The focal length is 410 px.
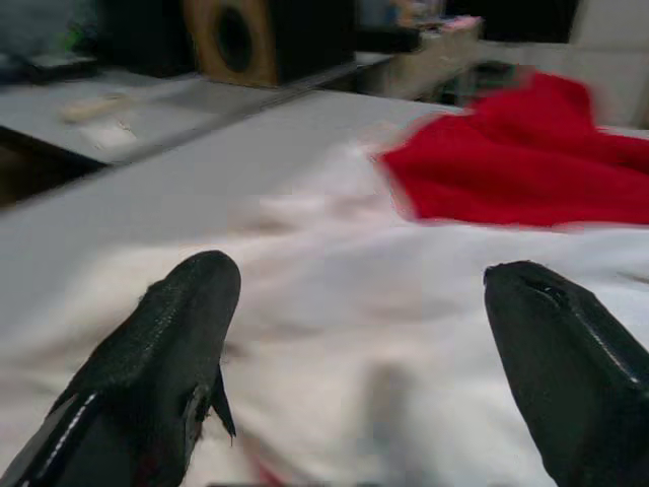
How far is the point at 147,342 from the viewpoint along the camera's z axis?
0.063 meters

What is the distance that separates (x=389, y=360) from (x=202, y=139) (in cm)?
45.2

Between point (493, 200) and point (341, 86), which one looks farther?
point (341, 86)

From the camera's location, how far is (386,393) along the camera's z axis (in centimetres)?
15.0

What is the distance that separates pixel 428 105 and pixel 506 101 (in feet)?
0.811

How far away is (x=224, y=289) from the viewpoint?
9.4cm

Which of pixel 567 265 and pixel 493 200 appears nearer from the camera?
pixel 567 265

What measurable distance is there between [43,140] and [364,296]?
0.589 metres

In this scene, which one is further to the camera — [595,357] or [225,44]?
[225,44]

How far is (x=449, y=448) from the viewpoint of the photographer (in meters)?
0.133

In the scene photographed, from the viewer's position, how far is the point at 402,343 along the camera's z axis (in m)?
0.161

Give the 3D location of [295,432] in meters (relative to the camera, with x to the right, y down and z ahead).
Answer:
(-0.011, 0.067, 0.150)

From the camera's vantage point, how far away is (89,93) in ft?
2.507

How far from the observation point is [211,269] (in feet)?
0.286

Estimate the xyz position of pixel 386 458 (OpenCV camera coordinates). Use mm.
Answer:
(20, 70, 139)

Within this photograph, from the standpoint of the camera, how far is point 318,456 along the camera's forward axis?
0.145m

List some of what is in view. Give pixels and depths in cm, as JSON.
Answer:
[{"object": "white garment", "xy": [385, 335], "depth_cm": 16.5}]

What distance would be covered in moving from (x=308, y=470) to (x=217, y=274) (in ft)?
0.306
